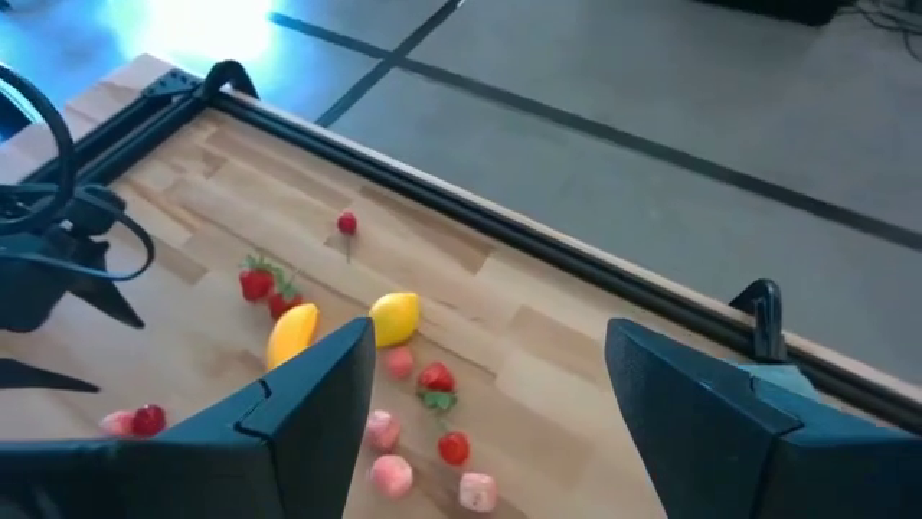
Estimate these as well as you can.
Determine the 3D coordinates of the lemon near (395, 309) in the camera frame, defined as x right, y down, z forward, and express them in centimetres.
(-5.7, 4.6, 41.9)
